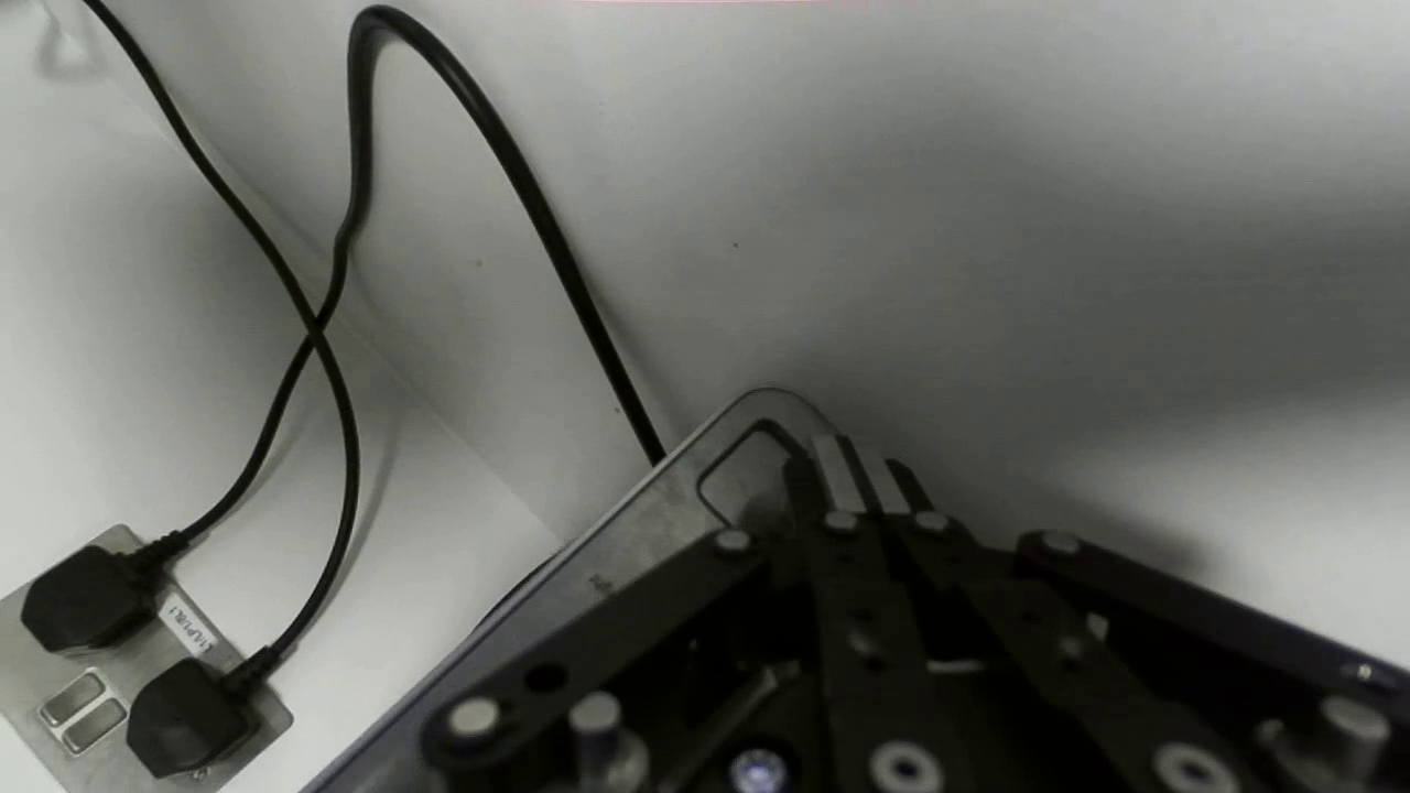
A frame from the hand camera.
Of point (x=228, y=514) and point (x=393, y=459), point (x=228, y=514) is higher.
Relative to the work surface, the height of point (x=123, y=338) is 3.9 inches.
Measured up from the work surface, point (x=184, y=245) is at 1.6 inches.
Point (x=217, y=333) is 2.4 inches above the work surface.
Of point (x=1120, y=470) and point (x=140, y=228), point (x=140, y=228) is higher.
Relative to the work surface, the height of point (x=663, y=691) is 4.0 inches.
